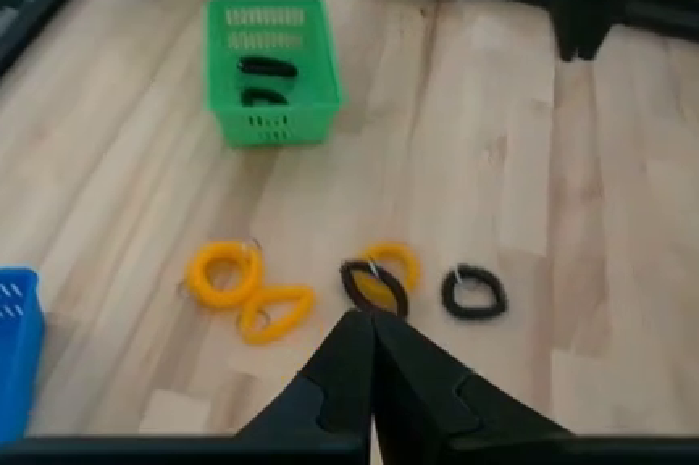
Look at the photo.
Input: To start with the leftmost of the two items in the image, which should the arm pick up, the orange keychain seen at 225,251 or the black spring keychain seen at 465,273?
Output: the orange keychain
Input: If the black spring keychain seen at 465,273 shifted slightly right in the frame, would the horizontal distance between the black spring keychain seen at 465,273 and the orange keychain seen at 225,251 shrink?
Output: no
